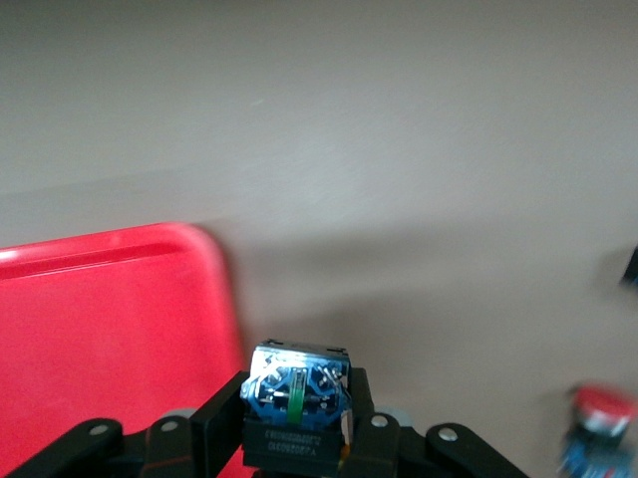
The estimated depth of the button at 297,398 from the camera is thirteen centimetres.
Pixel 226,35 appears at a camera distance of thirty centimetres.
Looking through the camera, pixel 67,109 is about thirty centimetres away.
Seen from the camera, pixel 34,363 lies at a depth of thirty-two centimetres.
